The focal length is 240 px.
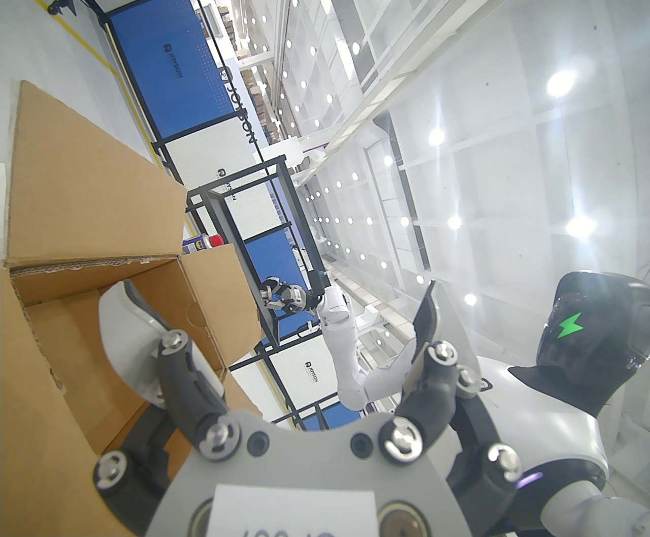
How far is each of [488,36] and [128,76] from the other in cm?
494.8

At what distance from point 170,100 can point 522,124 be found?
497.9cm

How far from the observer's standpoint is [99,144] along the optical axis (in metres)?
0.20

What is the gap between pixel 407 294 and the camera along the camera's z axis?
7.28m

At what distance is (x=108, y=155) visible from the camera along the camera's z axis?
21.4 centimetres

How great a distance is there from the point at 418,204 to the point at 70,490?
693.5cm

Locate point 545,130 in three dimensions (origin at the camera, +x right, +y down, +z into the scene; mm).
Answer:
(3512, -2115, 3333)

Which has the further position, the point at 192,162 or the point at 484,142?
the point at 484,142

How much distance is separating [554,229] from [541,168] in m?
1.01

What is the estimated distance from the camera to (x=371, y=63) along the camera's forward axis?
530.9cm

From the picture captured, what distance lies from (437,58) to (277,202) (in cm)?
433.8

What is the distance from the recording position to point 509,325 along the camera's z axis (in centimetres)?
483.4

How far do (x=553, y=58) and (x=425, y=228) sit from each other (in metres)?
3.78

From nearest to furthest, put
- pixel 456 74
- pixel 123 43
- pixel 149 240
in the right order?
1. pixel 149 240
2. pixel 123 43
3. pixel 456 74

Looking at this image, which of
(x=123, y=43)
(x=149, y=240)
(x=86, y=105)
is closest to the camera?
(x=149, y=240)

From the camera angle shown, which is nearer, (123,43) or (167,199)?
(167,199)

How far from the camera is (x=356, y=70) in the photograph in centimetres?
575.7

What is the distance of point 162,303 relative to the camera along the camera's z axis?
43.5 cm

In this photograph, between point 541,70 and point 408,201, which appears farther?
point 408,201

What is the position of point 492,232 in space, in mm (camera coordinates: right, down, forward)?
(3570, -795, 4631)

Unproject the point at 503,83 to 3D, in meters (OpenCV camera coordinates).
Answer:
(3.025, -2.960, 3.514)

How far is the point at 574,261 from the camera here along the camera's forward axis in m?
3.59

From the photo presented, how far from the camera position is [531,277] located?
4223mm
